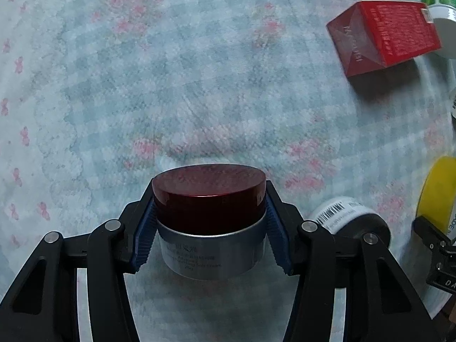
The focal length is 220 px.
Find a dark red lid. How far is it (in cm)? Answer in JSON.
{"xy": [207, 199], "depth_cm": 8.1}
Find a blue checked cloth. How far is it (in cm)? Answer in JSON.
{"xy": [101, 52], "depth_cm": 12.9}
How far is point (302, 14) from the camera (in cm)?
12.3
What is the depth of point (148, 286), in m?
0.14
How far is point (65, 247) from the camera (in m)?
0.07
